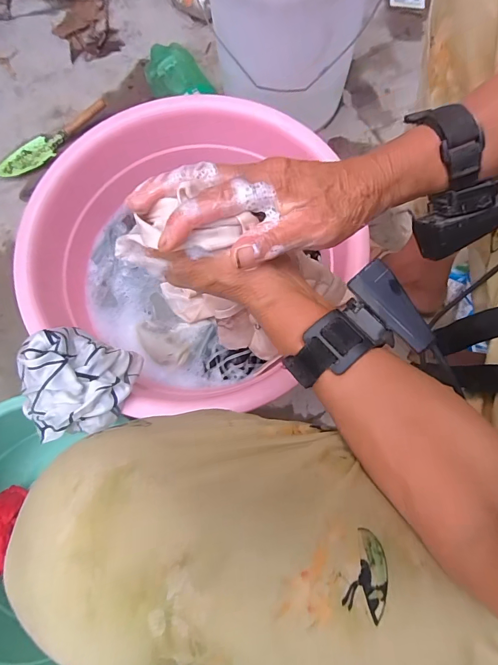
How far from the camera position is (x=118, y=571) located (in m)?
0.14

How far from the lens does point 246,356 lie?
590 mm

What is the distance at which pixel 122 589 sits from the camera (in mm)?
138

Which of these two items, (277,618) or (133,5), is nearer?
(277,618)

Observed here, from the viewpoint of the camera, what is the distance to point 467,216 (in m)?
0.27

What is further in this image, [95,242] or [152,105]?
[95,242]

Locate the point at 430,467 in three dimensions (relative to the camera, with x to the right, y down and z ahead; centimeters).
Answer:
(10.0, 7.5, 20.7)

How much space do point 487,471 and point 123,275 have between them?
1.899 feet

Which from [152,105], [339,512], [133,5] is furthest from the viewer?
[133,5]

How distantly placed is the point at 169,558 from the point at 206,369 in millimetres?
452

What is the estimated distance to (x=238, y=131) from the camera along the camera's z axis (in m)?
0.60

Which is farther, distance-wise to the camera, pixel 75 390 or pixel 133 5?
pixel 133 5

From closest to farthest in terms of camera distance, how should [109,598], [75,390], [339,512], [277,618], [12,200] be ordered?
[109,598] → [277,618] → [339,512] → [75,390] → [12,200]

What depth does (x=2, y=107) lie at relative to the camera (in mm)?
816

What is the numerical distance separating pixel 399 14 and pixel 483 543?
3.568 ft

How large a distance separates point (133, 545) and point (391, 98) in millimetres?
930

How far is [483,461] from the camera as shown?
210mm

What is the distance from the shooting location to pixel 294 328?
250 millimetres

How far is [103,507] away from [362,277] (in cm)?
20.7

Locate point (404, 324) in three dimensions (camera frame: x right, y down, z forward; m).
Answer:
(0.105, -0.005, 0.255)

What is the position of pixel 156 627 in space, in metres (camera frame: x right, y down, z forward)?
(-0.034, 0.109, 0.139)

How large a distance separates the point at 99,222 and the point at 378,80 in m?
0.66

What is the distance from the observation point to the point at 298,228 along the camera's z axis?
0.25m
